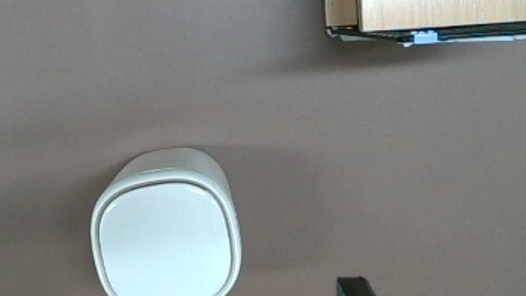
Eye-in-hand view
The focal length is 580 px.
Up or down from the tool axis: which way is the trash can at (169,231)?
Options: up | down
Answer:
down
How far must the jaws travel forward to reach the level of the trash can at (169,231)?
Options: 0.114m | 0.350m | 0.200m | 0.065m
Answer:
0.350m
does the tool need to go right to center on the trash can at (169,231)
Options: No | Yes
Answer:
No
